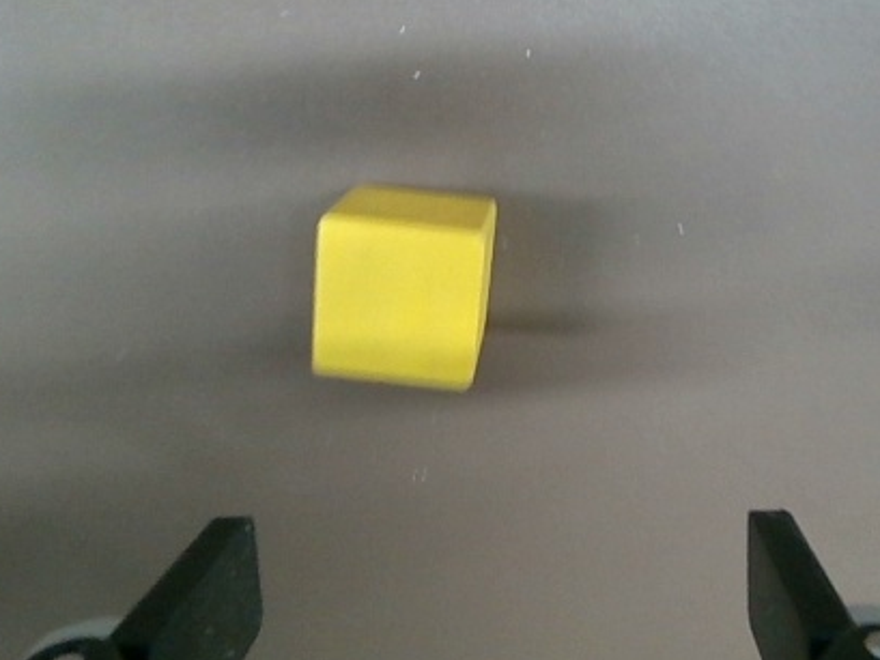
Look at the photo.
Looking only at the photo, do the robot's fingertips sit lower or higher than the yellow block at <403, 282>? The robot's fingertips are lower in the photo.
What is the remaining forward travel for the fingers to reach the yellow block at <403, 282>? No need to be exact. 11 cm or so.
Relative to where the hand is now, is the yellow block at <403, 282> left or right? For the yellow block at <403, 282>, it's left.
